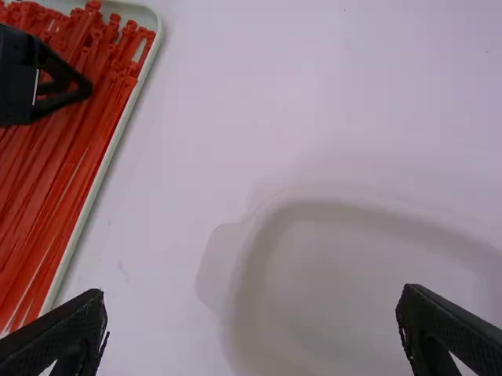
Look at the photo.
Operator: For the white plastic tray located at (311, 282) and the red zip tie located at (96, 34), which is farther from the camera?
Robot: The red zip tie
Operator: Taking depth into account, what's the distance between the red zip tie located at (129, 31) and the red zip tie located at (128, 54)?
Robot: 0.025 metres
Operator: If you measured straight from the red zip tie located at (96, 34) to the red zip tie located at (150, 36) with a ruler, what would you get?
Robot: 0.056 metres
